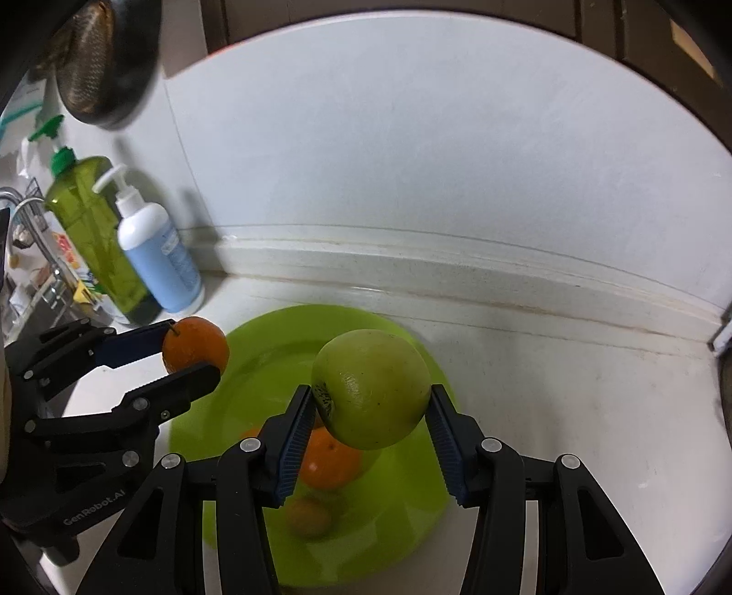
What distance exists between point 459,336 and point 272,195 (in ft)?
0.706

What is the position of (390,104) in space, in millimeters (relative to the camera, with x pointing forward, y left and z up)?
(157, -15, 147)

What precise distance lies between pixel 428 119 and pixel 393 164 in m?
0.047

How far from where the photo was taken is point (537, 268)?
0.222m

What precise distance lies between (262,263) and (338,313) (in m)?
0.119

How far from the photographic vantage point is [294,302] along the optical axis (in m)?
0.281

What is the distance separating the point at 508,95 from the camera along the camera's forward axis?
5.07 inches

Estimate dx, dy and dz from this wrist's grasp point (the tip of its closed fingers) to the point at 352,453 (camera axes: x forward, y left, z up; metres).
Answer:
(0.022, 0.011, -0.044)

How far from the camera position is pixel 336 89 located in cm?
15.4

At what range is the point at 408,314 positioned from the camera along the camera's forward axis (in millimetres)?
260

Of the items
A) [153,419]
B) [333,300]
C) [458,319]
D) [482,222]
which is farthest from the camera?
[333,300]

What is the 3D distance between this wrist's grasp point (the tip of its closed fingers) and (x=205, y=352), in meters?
0.089

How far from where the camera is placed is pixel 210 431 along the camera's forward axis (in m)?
0.184

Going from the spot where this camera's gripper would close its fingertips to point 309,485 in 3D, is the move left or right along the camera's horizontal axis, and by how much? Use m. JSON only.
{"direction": "left", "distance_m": 0.039}

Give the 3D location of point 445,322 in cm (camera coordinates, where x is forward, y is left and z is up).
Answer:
(25.1, -6.9, -0.7)

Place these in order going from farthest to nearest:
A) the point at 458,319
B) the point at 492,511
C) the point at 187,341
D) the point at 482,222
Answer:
the point at 458,319, the point at 482,222, the point at 187,341, the point at 492,511

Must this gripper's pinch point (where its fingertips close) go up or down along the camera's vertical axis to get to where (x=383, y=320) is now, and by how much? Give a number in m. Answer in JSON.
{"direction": "up", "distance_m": 0.032}

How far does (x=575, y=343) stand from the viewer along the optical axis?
8.75 inches

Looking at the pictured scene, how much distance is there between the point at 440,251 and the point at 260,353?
18.0cm

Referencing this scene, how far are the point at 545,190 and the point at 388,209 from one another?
0.436ft

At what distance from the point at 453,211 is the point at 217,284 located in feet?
0.912

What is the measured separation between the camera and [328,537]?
0.134 meters

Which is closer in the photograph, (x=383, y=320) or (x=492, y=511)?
(x=492, y=511)

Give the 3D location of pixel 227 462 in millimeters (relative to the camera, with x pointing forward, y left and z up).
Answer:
(64, 40, -41)

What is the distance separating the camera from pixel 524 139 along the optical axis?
150 mm

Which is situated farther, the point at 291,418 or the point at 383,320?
the point at 383,320
